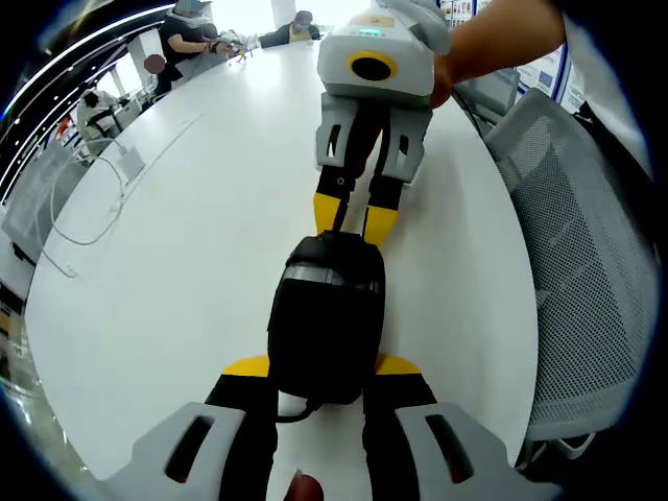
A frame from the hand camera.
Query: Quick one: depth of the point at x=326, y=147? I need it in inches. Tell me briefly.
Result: Around 6.1 inches.
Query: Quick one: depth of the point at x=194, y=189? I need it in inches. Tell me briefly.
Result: Around 9.3 inches.
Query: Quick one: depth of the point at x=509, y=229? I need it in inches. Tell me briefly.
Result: Around 7.4 inches.
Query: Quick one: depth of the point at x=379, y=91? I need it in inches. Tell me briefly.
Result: Around 4.4 inches.
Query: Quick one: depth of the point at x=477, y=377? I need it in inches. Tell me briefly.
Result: Around 4.9 inches.
